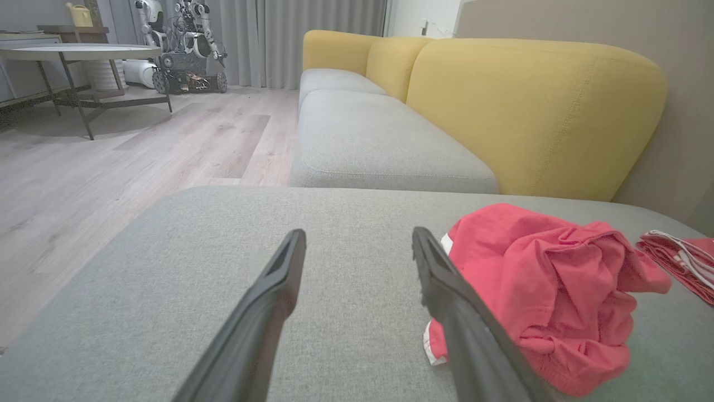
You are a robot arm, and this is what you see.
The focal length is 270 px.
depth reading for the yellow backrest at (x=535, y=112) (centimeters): 68
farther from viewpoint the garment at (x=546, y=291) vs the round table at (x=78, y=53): round table
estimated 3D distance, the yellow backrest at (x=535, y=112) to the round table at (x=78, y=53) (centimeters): 210
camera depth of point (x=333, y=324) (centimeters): 25
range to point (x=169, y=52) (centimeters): 280
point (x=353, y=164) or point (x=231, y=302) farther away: point (x=353, y=164)
